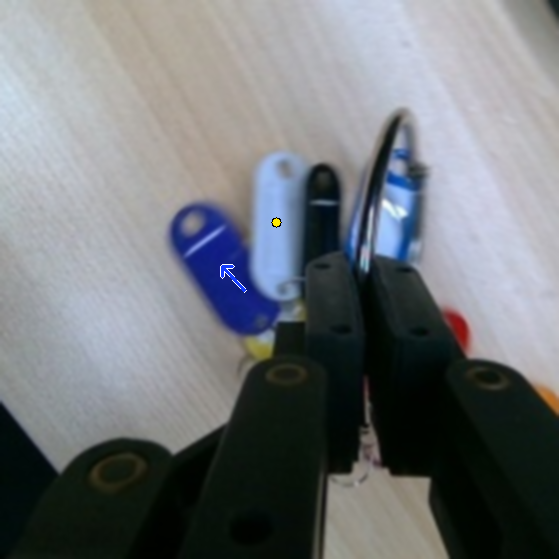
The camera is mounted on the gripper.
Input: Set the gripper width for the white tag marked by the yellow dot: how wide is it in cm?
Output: 1.6 cm
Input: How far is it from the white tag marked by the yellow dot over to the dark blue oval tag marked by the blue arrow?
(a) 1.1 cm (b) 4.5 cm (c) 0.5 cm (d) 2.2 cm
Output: d
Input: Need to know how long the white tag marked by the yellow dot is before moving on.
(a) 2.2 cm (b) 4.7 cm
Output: b
